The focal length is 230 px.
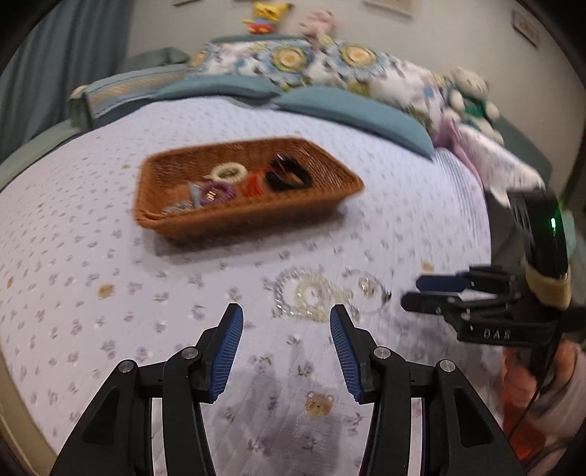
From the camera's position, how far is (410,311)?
0.178m

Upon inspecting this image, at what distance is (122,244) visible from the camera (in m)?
0.225

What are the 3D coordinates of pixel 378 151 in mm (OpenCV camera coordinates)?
(277, -303, 604)

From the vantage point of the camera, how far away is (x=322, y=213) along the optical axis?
31.4cm

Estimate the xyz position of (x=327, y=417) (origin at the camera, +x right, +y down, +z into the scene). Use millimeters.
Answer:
(30, 126, 136)

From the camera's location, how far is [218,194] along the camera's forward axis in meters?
0.292

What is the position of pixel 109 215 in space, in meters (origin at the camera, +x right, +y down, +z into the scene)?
(-0.267, -0.053, 0.258)

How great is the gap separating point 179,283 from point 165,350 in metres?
0.071

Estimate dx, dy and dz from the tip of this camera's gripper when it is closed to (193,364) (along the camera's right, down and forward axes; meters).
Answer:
(-0.034, 0.007, -0.060)

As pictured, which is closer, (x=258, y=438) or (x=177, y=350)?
(x=258, y=438)

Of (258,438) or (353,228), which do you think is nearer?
(258,438)

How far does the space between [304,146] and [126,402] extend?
417mm

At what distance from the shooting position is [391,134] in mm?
665

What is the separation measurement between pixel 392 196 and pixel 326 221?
7.30 inches

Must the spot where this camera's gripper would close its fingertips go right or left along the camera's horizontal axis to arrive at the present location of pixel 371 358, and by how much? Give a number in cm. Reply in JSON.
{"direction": "right", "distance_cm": 3.2}

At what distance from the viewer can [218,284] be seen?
0.703 ft

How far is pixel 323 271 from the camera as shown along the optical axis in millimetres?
251

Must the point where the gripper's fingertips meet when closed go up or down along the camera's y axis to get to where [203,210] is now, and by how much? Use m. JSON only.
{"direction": "up", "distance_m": 0.073}

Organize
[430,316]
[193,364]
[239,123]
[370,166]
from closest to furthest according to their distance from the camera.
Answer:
1. [193,364]
2. [430,316]
3. [370,166]
4. [239,123]

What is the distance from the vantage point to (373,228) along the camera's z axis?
317mm

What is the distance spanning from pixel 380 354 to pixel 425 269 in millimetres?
243

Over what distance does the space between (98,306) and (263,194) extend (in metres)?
0.253

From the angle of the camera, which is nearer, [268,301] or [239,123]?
[268,301]

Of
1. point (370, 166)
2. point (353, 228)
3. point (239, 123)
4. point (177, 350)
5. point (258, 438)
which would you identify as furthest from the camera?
point (239, 123)

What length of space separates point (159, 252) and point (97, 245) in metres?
0.100

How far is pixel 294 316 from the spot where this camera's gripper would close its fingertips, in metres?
0.077

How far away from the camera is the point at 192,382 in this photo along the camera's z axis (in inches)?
2.50
